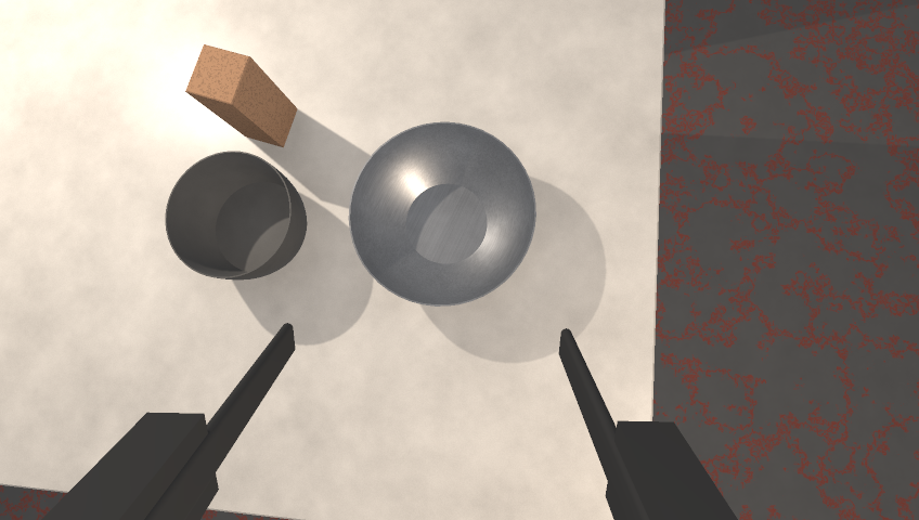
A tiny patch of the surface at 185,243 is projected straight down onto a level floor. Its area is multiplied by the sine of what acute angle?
4 degrees
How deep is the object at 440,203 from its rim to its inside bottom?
4.3 centimetres
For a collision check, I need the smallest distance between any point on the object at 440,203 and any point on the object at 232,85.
9.2 centimetres
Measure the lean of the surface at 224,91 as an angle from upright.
90 degrees
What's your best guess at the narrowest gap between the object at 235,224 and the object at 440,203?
4.2 centimetres
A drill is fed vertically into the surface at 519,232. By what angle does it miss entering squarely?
52 degrees
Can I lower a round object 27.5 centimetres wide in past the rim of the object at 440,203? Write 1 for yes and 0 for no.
0
